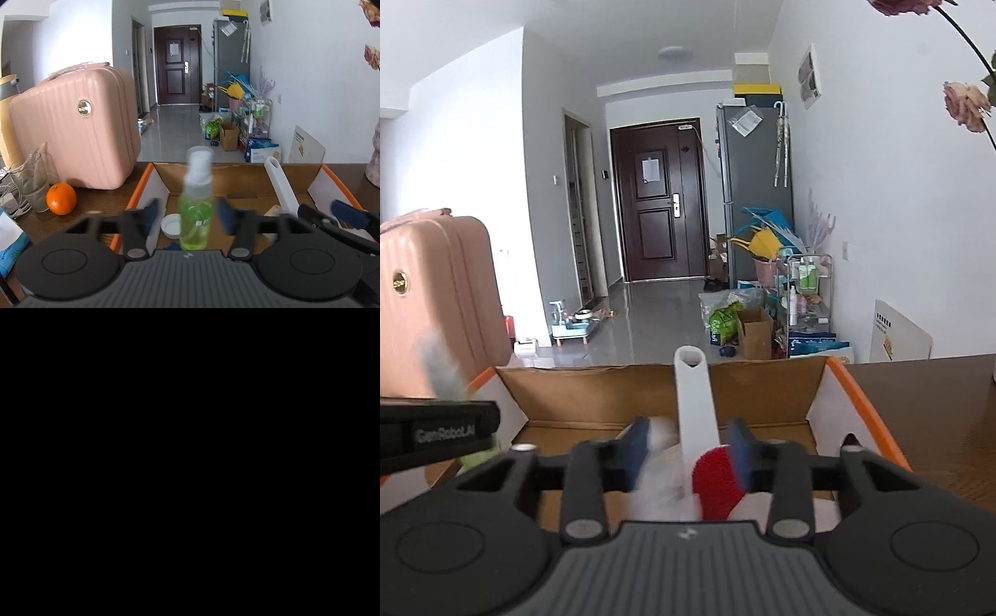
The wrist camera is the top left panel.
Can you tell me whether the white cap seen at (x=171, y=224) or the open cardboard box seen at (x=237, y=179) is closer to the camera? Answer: the white cap
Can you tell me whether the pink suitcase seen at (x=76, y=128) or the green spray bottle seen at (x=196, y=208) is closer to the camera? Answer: the green spray bottle
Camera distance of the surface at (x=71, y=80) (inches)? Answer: roughly 8 inches
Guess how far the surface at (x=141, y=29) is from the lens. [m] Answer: roughly 3.00 meters
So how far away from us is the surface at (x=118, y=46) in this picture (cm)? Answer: roughly 214 centimeters
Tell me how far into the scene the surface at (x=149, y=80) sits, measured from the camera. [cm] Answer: roughly 375 centimeters
